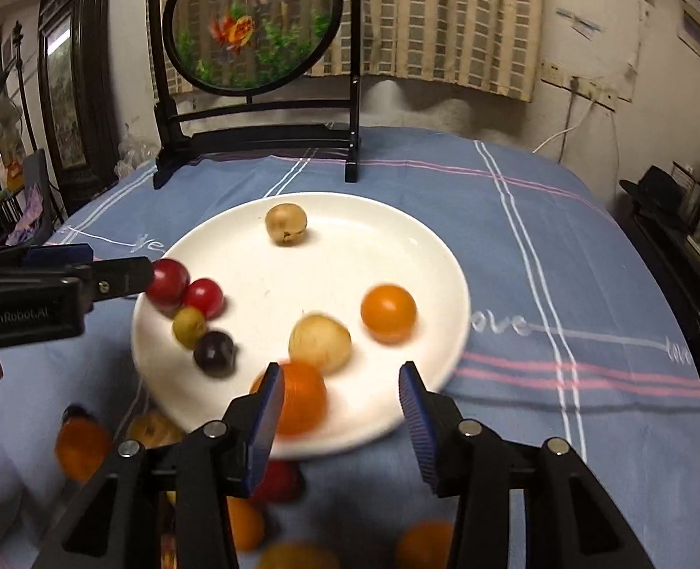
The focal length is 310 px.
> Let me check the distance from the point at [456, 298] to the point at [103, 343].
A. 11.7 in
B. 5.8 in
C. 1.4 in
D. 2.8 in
A
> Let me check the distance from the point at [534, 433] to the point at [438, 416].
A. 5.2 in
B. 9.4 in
A
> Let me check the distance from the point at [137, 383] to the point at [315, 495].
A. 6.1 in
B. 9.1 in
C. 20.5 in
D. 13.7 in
A
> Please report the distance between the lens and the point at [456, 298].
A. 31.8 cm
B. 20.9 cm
B
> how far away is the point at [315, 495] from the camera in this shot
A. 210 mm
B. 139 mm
B
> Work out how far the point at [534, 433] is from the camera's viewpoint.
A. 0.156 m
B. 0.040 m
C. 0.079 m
A
